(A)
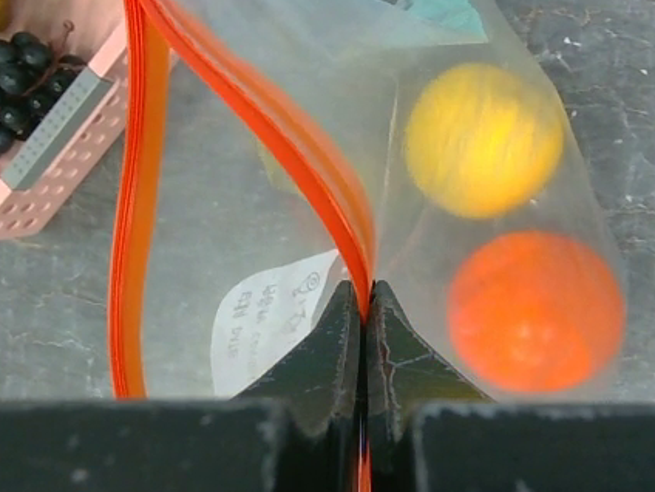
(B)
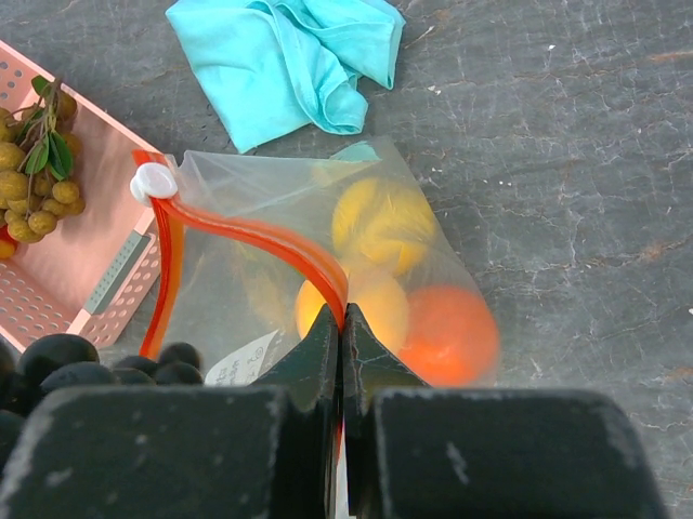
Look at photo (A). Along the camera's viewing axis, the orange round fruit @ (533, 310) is 349 millimetres out.
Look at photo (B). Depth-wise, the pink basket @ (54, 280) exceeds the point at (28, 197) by 71 millimetres.
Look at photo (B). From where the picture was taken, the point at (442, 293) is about 356 millimetres away.
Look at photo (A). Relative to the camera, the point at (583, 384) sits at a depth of 349 millimetres.
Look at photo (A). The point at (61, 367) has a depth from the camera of 431 millimetres.
